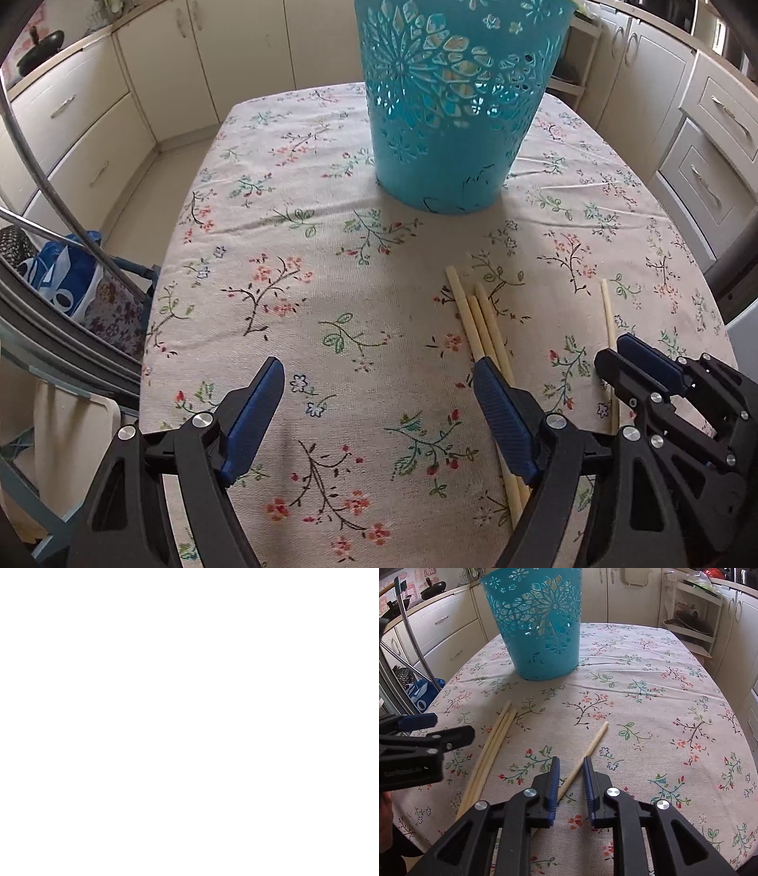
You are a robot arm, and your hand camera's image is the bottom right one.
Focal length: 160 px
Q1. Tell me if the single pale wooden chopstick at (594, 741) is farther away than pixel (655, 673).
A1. Nope.

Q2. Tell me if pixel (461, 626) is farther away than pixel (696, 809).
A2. Yep.

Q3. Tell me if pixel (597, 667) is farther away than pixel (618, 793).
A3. Yep.

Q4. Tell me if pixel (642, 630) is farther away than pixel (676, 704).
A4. Yep.

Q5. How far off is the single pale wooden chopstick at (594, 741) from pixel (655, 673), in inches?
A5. 5.9 inches.

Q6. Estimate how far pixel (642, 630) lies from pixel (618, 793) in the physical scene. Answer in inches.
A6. 15.5 inches.

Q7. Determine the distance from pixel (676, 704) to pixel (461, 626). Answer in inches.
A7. 59.4 inches.

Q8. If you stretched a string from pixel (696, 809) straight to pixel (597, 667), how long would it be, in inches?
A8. 8.5 inches.

